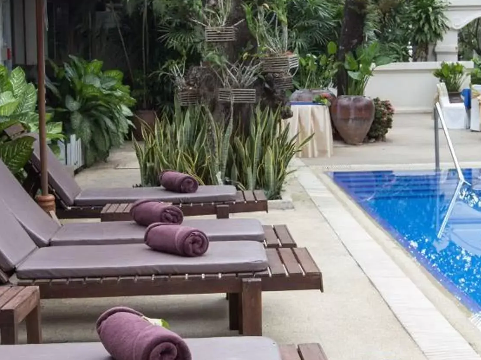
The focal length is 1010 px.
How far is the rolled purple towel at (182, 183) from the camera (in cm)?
676.2
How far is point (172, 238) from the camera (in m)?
4.719
